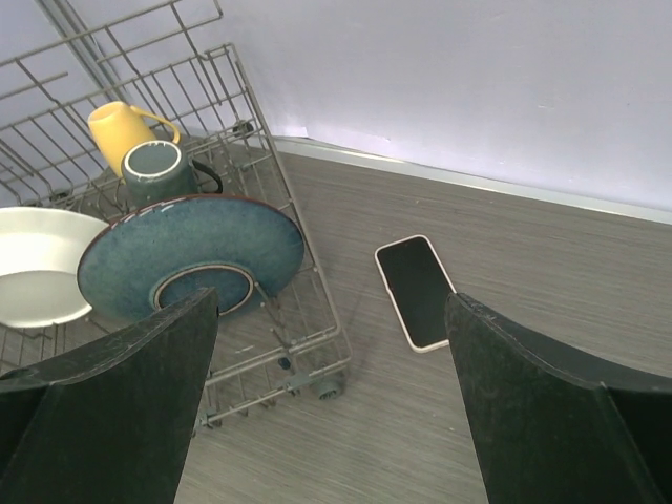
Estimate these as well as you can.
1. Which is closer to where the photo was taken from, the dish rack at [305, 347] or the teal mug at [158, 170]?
the dish rack
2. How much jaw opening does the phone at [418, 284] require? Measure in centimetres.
7.8 centimetres
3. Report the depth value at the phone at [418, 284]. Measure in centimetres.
51.3 centimetres
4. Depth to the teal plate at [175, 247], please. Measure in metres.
0.341 metres
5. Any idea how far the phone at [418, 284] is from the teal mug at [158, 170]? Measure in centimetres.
35.8 centimetres
